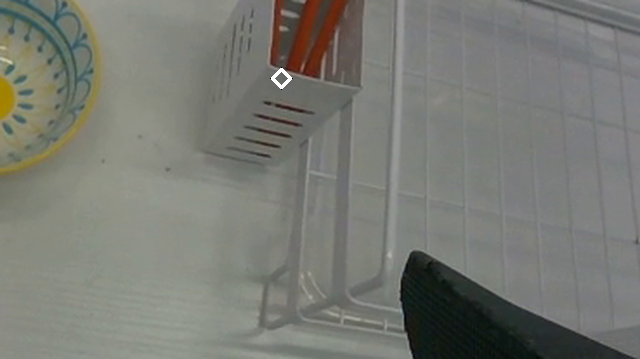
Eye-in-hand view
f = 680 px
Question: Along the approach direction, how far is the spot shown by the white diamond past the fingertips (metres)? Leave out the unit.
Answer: 0.165

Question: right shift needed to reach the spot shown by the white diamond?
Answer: yes

